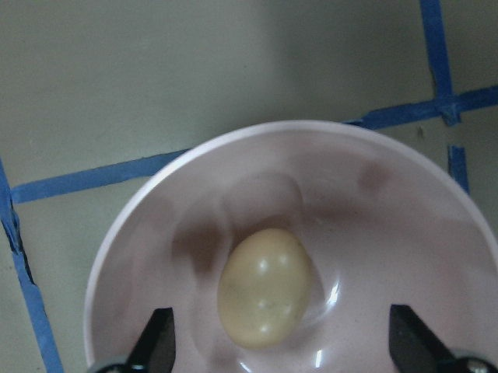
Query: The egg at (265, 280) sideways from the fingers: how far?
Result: 0.6 centimetres to the left
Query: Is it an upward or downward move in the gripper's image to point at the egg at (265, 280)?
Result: up
